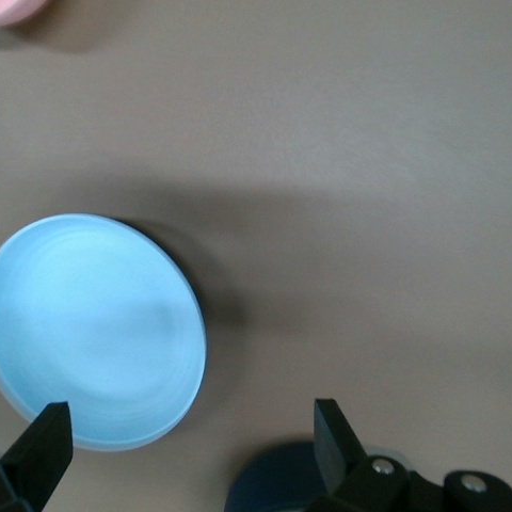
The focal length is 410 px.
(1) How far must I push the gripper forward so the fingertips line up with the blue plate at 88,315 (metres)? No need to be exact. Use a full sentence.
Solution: In the gripper's forward direction, the gap from the tips to the blue plate at 88,315 measures 0.20 metres.
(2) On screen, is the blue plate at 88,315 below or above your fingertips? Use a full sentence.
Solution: The blue plate at 88,315 appears above the fingertips in the picture.
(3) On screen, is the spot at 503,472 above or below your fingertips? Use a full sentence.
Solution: In the camera image, the spot at 503,472 is below the fingertips.
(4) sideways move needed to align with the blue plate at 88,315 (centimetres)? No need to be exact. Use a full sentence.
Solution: The left/right displacement of the blue plate at 88,315 relative to the tool tip is 10 centimetres left.
